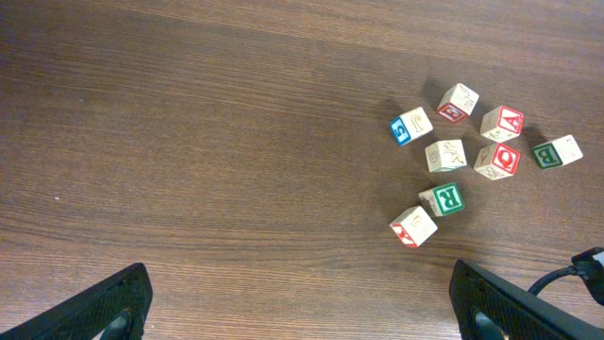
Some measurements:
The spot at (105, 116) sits 33.1 centimeters from the camera.
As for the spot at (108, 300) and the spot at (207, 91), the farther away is the spot at (207, 91).
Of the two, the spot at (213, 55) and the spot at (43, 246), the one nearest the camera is the spot at (43, 246).
